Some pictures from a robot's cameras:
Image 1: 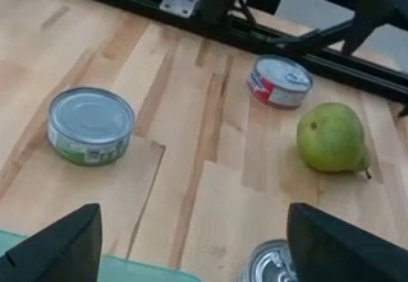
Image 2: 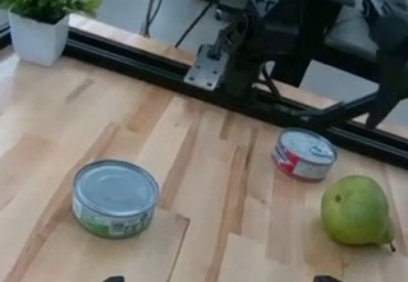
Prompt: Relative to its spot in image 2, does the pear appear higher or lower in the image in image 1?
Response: Higher

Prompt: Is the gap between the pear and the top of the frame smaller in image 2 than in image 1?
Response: No

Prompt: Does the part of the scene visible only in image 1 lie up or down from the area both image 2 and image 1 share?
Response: Down

